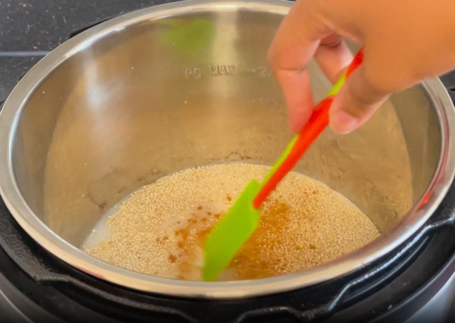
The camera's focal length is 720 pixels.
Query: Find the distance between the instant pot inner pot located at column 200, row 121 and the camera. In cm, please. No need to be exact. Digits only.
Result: 42
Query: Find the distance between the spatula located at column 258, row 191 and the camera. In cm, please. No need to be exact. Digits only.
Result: 33
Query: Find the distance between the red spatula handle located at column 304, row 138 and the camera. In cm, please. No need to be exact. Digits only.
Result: 31
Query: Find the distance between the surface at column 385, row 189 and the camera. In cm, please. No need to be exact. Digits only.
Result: 38
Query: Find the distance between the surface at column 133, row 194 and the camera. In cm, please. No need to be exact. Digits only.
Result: 42
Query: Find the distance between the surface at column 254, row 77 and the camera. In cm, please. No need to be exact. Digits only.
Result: 40
